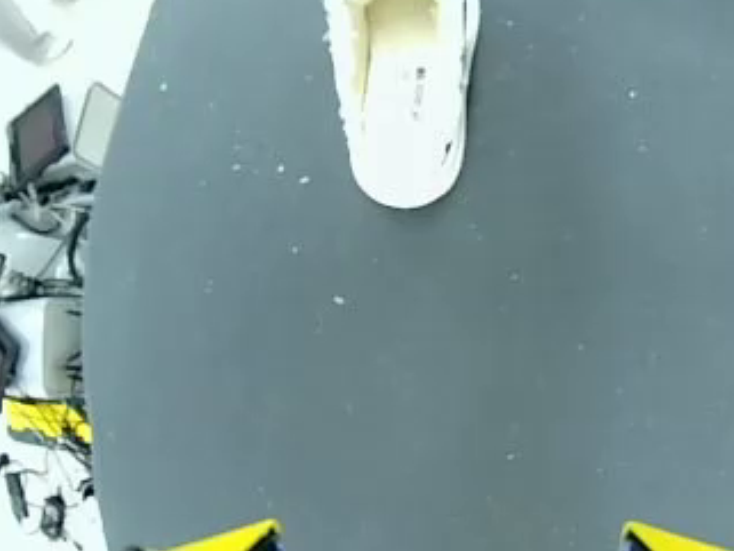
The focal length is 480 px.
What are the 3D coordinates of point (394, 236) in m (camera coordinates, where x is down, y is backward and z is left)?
(-0.027, -0.337, -0.019)

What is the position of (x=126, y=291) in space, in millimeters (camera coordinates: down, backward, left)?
(7, -375, 206)

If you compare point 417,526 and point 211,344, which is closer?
point 417,526

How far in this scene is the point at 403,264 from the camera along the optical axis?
333mm

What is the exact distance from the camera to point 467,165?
337mm

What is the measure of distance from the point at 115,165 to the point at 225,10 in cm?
18.0

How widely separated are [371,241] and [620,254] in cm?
17.8

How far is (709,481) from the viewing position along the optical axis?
26.5cm

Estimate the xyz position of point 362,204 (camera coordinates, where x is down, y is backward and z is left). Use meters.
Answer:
(-0.051, -0.346, 0.004)

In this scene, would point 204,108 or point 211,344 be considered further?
point 204,108

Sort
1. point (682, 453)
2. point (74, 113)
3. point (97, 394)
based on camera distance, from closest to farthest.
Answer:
point (682, 453)
point (97, 394)
point (74, 113)

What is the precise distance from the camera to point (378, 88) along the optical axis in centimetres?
33.8

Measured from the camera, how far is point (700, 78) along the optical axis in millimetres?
316

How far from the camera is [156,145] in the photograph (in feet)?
1.292

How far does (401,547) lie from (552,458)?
12.6cm

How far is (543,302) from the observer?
31.1 centimetres

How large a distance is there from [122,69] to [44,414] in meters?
1.144

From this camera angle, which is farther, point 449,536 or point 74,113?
point 74,113

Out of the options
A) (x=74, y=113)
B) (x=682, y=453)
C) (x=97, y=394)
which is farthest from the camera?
(x=74, y=113)

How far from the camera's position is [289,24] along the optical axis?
39.0 cm

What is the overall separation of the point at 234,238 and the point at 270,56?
166mm

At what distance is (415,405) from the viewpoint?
0.316 m

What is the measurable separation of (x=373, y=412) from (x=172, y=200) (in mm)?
240
